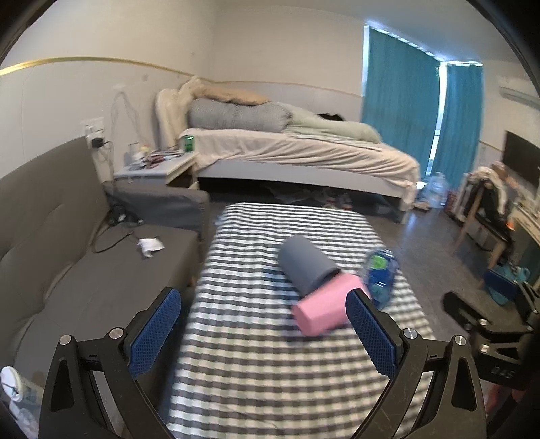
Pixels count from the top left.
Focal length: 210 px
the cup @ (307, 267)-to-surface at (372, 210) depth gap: 1.46 m
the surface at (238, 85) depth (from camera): 2.34 m
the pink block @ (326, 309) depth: 0.24 m
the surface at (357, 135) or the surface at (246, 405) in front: the surface at (246, 405)
